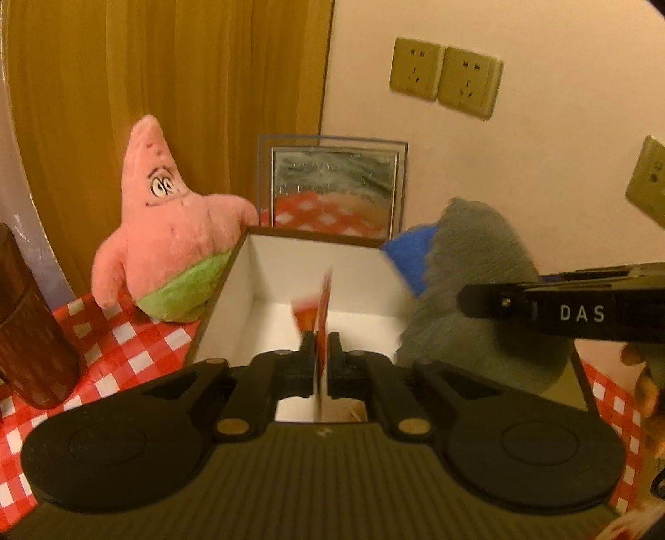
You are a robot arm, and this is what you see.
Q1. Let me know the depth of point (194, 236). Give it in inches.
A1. 12.1 inches.

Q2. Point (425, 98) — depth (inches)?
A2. 15.6 inches.

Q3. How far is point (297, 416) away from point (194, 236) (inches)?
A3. 8.4 inches.

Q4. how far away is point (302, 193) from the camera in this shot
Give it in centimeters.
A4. 43.2 centimeters.

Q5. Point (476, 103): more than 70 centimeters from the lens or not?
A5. No.

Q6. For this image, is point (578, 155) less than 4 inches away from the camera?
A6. No.

